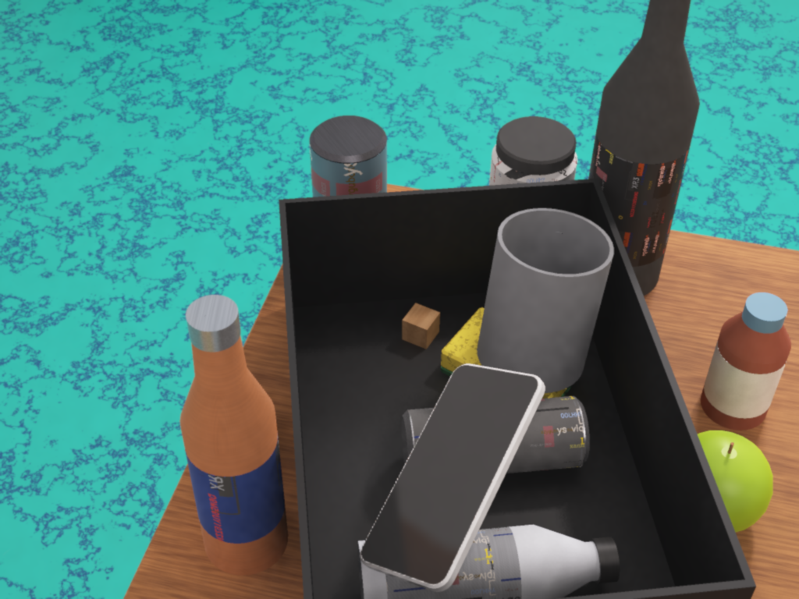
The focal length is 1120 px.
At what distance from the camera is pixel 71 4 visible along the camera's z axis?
9.826 ft

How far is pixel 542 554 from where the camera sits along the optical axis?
73.4 cm

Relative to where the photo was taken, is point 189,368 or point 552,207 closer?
point 552,207

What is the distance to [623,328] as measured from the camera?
860mm

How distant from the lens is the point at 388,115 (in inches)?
104.15

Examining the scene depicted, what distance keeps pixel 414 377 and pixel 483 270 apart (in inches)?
4.68

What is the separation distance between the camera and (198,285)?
2.229 m

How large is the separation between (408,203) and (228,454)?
298 millimetres

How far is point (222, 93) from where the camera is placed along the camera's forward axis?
8.876ft

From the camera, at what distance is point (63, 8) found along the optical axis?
9.768 ft

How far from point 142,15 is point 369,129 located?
218.5 cm

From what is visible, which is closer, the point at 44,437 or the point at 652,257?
the point at 652,257

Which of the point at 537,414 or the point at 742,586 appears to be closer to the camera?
the point at 742,586

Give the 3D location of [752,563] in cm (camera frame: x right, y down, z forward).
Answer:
(25.1, 18.8, 79.7)

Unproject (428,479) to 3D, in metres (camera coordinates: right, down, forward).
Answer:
(0.019, 0.117, 0.731)

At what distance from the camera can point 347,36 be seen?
289.4 centimetres

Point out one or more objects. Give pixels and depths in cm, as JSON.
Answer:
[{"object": "mug", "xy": [542, 303], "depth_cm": 80.7}, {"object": "bottle", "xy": [747, 363], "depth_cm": 83.3}]

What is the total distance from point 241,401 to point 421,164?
1876 mm
